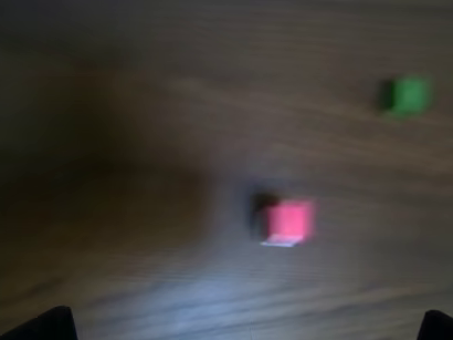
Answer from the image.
Looking at the image, the pink cube at (288, 220) is positioned relative to the green cube at (407, 95) in this vertical direction: down.
If the robot picked up the green cube at (407, 95), it would carry it to the pink cube at (288, 220) by moving it to the left in the frame.
